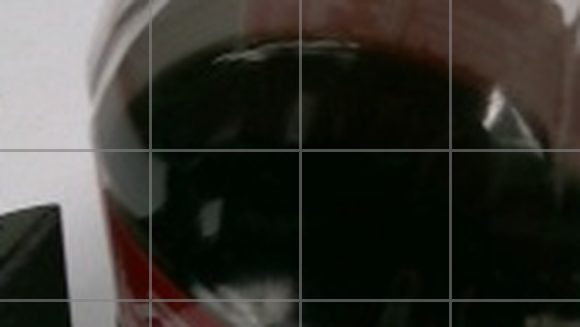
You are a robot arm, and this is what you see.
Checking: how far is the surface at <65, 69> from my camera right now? approx. 207mm
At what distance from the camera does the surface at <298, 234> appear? approx. 69mm
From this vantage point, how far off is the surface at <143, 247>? approx. 72mm
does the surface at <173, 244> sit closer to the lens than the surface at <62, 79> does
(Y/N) Y
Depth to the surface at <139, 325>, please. approx. 78mm
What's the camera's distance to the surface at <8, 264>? approx. 86mm
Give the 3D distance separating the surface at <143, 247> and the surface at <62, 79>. approx. 144mm
